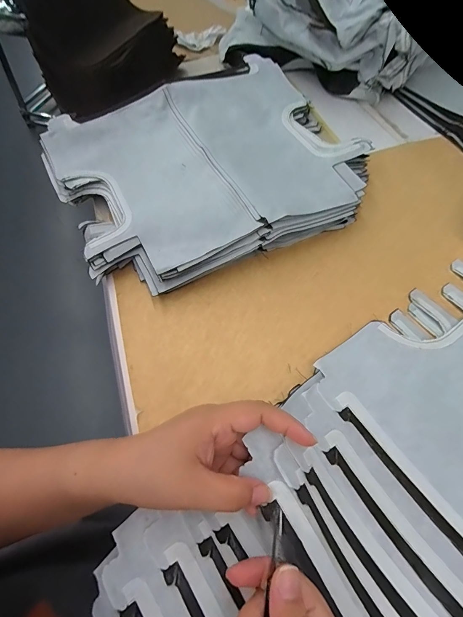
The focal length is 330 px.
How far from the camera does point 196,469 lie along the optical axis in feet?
0.703

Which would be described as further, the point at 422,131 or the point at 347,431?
the point at 422,131

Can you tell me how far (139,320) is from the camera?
1.135 ft

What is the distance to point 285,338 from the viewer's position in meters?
0.334

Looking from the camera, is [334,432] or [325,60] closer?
[334,432]

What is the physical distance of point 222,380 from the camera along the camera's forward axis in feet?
1.020

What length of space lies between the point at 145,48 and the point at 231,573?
657 mm

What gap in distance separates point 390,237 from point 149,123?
1.153ft

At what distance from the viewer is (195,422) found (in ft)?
0.747

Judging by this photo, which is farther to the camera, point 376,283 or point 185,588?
point 376,283

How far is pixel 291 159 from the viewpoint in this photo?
0.409 meters

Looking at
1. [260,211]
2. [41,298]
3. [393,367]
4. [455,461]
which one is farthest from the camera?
[41,298]

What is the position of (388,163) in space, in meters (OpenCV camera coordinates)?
(0.223, -0.206, 0.464)

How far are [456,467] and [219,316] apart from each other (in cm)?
24.1

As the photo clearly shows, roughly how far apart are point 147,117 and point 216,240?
23.8cm

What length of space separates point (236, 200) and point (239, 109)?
193 millimetres

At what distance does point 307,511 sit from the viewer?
22.3 centimetres

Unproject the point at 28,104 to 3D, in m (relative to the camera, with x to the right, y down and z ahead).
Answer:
(-1.215, -1.222, 1.961)

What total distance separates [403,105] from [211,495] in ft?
2.080

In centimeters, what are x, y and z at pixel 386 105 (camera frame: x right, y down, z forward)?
(25.6, -33.5, 54.1)

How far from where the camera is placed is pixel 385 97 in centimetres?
55.0

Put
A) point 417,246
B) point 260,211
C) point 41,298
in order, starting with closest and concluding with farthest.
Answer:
point 260,211 < point 417,246 < point 41,298

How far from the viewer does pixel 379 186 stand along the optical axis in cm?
44.4
